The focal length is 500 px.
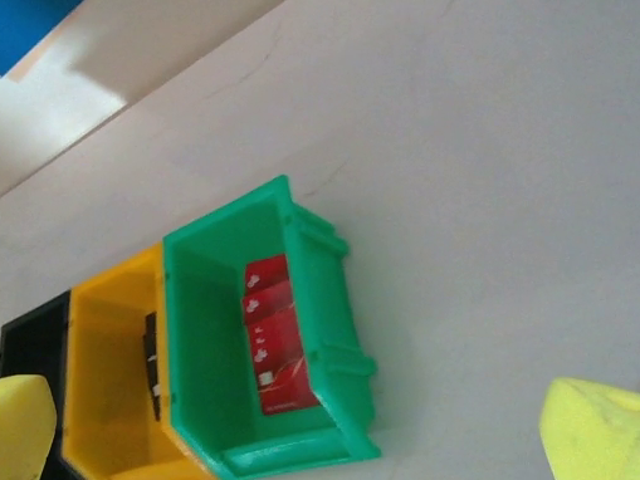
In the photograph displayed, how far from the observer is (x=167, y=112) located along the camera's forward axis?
1.836ft

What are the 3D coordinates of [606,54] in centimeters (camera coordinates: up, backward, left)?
(11.5, -31.2, -17.8)

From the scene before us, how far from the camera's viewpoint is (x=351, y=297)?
1.194 ft

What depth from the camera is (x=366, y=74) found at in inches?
16.24

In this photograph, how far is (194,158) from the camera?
0.51 metres

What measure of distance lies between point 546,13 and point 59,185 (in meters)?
0.61

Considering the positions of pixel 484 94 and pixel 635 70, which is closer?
pixel 635 70

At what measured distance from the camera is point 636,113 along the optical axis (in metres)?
0.29

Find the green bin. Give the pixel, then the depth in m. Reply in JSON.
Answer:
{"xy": [268, 452], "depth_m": 0.316}

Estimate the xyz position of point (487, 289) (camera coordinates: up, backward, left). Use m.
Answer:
(-0.031, -0.314, -0.103)

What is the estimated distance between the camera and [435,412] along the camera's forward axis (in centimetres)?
31.1

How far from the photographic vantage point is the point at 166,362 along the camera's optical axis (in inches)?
13.31

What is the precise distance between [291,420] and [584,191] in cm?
24.5

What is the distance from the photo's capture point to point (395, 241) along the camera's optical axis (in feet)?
1.17

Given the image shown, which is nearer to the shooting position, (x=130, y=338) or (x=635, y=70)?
(x=635, y=70)

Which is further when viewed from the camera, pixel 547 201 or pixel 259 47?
pixel 259 47

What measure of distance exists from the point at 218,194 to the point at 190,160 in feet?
0.22

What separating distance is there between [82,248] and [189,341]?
310 mm
